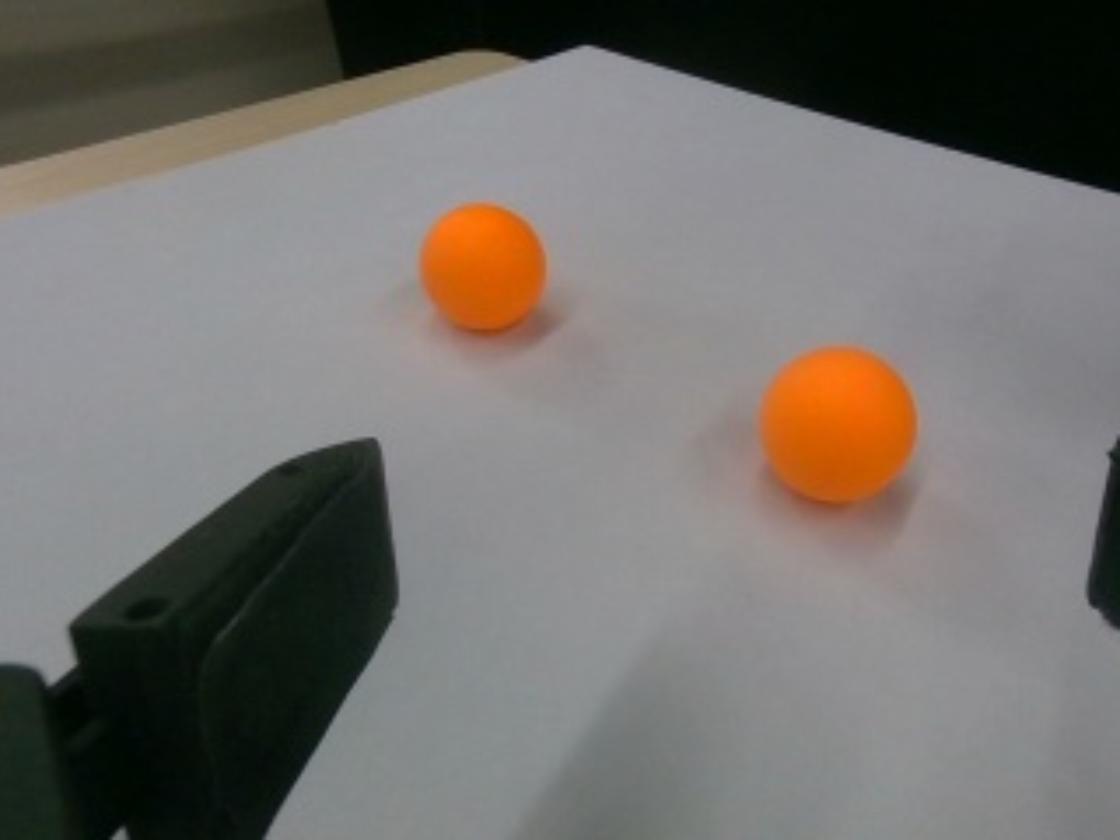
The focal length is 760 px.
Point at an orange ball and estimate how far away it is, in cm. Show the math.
Position in the image: (838, 418)
Endpoints: (761, 425), (915, 425)
Size in pixels = 915 - 761 = 154 px
Physical size ~ 3.8 cm
Distance from the camera = focal length * physical size / size in pixels = 760 * 3.8 / 154 = 18.8 cm
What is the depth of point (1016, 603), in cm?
18.5
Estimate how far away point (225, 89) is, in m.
1.340
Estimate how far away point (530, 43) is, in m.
1.055
